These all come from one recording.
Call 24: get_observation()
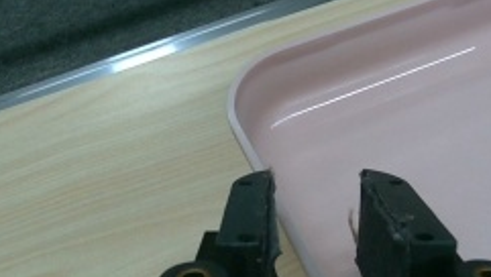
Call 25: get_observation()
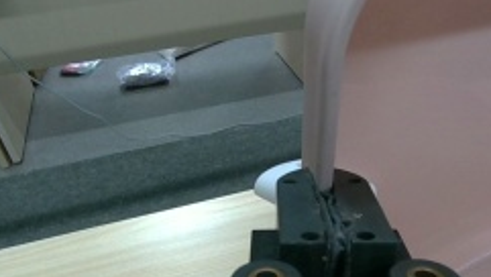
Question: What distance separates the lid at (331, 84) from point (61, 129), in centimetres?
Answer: 182.7 cm

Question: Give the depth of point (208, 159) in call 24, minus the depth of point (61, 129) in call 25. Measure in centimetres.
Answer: -153.1 cm

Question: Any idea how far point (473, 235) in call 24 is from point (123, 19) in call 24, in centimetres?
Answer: 117.4 cm

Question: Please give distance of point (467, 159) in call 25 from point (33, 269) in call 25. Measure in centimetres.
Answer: 36.0 cm

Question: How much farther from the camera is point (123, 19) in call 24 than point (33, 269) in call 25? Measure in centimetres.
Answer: 84.0 cm

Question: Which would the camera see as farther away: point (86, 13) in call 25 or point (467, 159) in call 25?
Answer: point (86, 13) in call 25

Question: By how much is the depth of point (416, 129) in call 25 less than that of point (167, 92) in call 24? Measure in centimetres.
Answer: 10.7 cm

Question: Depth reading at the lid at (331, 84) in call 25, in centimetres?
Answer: 9.4 cm

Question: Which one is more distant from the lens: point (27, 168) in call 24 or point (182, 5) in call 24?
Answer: point (182, 5) in call 24

